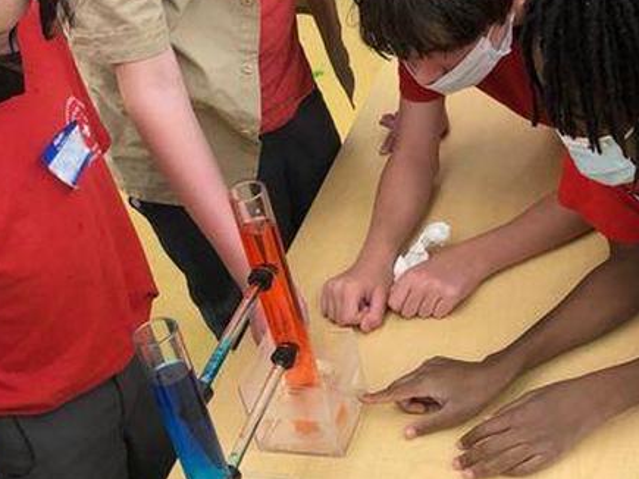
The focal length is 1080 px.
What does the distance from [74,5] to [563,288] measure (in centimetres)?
61

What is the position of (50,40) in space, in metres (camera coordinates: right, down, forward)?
(-0.29, -0.22, 1.21)

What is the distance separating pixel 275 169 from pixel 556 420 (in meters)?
0.71

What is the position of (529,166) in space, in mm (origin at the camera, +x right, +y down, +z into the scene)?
(271, -94, 1396)

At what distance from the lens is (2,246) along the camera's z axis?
3.73 feet

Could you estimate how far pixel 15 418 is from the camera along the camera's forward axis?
1266mm

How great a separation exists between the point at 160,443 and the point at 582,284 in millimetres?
599

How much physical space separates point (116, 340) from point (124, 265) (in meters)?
0.10

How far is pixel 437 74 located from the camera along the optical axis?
3.85ft

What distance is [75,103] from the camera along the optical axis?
124 centimetres

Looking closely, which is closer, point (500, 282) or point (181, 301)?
point (500, 282)

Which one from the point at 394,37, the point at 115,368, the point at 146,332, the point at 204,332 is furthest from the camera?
the point at 204,332

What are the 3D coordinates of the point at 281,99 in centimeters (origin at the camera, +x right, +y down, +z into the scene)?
(-5, -20, 153)

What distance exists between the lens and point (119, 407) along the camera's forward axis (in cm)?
133

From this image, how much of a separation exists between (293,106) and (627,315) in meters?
0.64

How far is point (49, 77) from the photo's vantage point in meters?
1.21

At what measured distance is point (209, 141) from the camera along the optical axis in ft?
4.72

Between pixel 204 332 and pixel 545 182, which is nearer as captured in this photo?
pixel 545 182

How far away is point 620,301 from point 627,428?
0.15 meters

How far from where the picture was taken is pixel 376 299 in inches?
47.7

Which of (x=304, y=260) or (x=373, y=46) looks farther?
(x=304, y=260)

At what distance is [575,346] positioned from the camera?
109 centimetres

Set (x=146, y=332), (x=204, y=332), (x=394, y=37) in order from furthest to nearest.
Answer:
(x=204, y=332)
(x=394, y=37)
(x=146, y=332)
